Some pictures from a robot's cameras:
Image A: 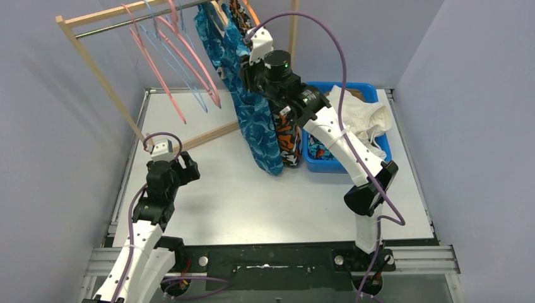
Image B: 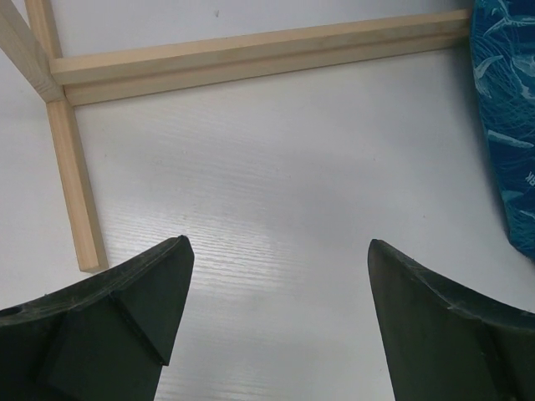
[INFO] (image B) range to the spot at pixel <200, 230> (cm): 28.0
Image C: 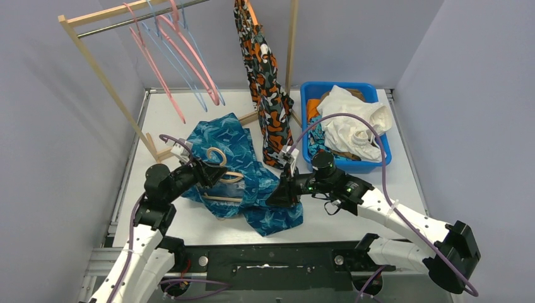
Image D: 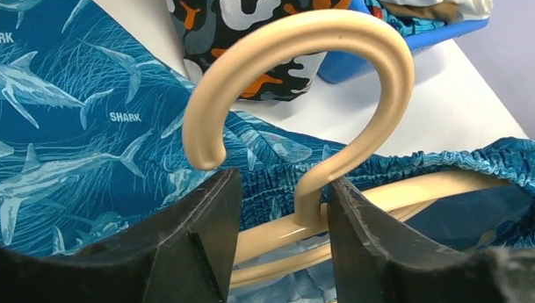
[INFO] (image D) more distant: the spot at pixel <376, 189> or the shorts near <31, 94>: shorts near <31, 94>
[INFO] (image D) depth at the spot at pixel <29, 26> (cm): 32.4
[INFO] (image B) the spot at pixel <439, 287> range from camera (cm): 8.9
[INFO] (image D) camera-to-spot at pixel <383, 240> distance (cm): 7.9
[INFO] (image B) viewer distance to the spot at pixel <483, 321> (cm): 6.3
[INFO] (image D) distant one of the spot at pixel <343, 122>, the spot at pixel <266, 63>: spot at pixel <343, 122>
